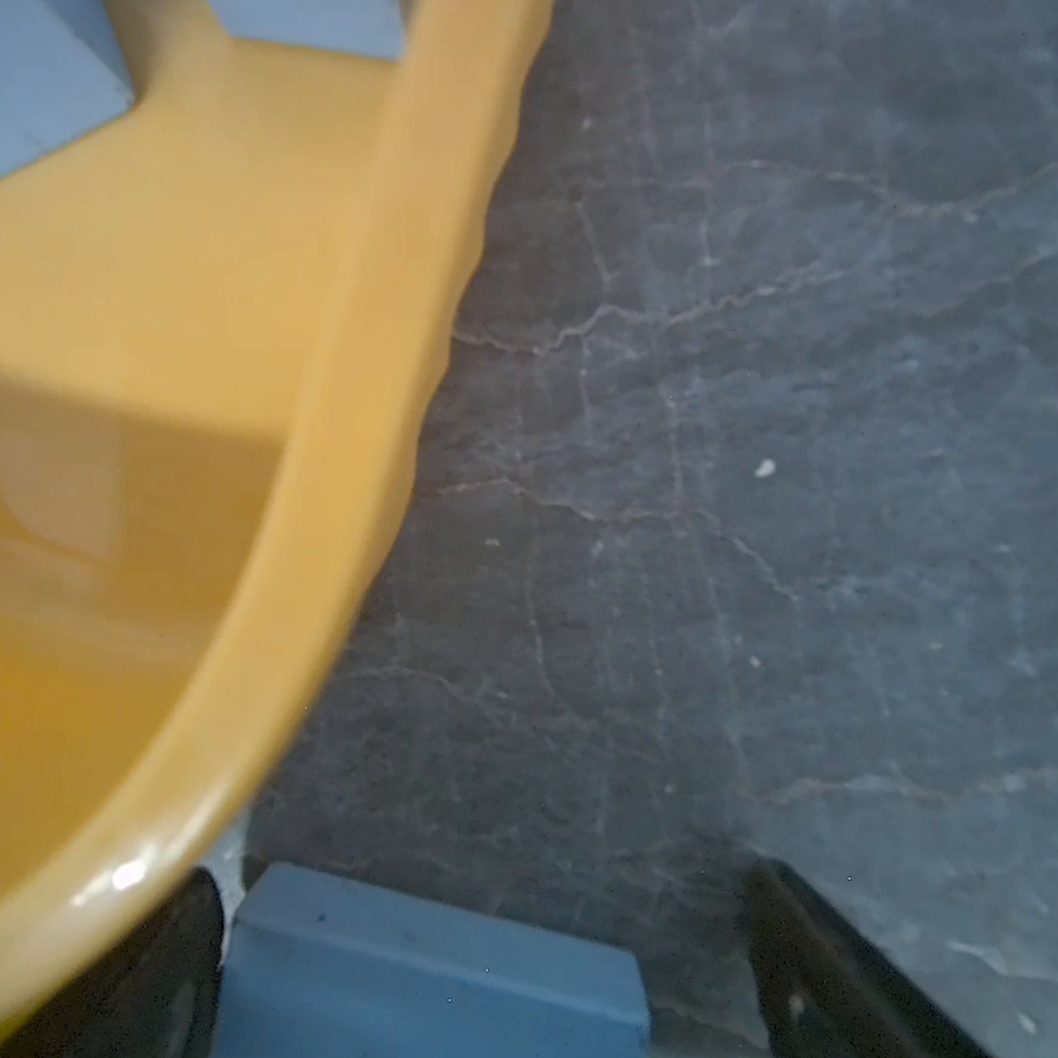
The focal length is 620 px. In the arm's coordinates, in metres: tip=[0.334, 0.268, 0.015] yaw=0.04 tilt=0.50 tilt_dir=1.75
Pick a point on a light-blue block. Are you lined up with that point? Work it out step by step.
Light-blue block: pixel (395, 996)
Spot straight below the gripper: (487, 894)
Offset right in the image ~ -0.011 m
Offset up in the image ~ -0.006 m
Image right, in the arm's axes = (cos(yaw), sin(yaw)) = (cos(0.04), sin(0.04)) = (0.999, 0.040)
Image up, in the arm's axes = (-sin(yaw), cos(yaw)) = (-0.040, 0.999)
Move = offset right * image right + offset up * image up = -0.011 * (0.999, 0.040) + (-0.006) * (-0.040, 0.999) = (-0.011, -0.006) m
Goal = tip + move = (0.334, 0.268) + (-0.011, -0.006) = (0.323, 0.262) m
Length of the move = sqrt((-0.011)**2 + (-0.006)**2) = 0.013 m
Lined up (within 0.02 m)? 0.013 < 0.02, so yes
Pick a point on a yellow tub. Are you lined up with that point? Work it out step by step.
Yellow tub: pixel (22, 426)
Spot straight below the gripper: (487, 894)
Offset right in the image ~ -0.077 m
Offset up in the image ~ 0.068 m
Image right, in the arm's axes = (cos(yaw), sin(yaw)) = (cos(0.04), sin(0.04)) = (0.999, 0.040)
Image up, in the arm's axes = (-sin(yaw), cos(yaw)) = (-0.040, 0.999)
Move = offset right * image right + offset up * image up = -0.077 * (0.999, 0.040) + 0.068 * (-0.040, 0.999) = (-0.080, 0.065) m
Goal = tip + move = (0.334, 0.268) + (-0.080, 0.065) = (0.254, 0.333) m
Length of the move = sqrt((-0.080)**2 + 0.065**2) = 0.103 m
Lined up (within 0.02 m)? 0.103 >= 0.02, so no
